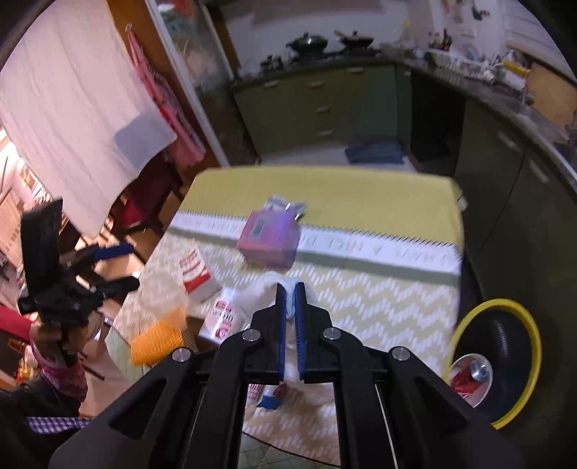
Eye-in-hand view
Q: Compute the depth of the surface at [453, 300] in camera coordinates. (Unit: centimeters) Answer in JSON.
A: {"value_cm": 24.0}
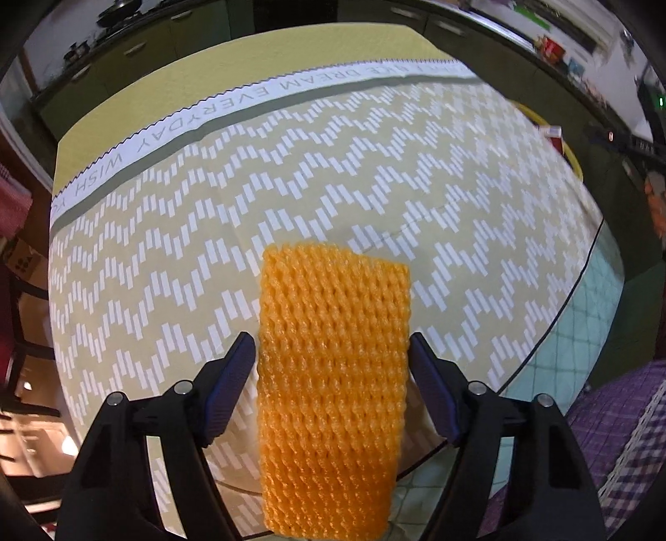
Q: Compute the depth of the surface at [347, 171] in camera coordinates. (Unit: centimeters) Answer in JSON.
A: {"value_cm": 16.0}
